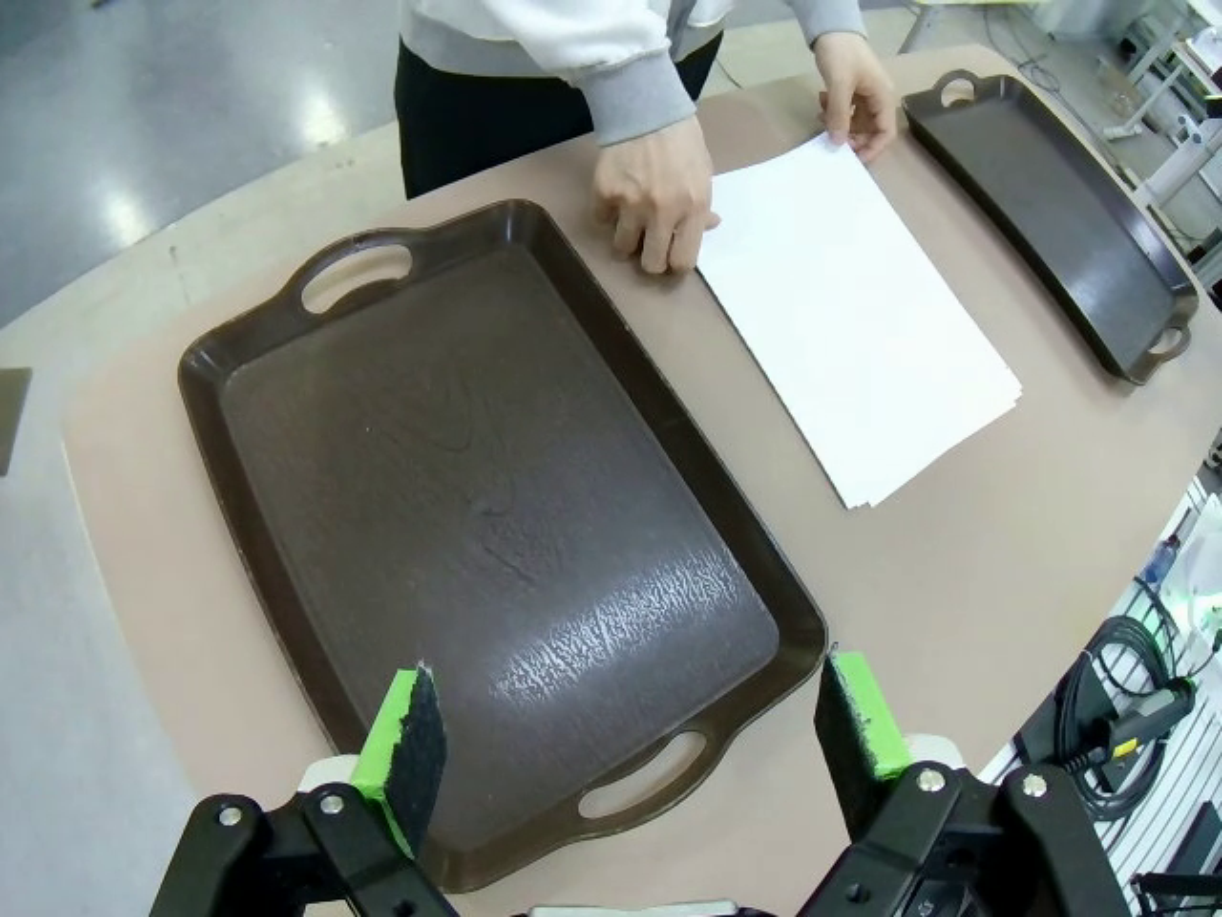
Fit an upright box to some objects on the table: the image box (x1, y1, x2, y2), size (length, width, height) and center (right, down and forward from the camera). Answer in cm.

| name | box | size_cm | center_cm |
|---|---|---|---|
| brown plastic tray | [179, 201, 827, 890] | [41.5, 28.9, 2.2] | [-8.4, 2.8, 41.7] |

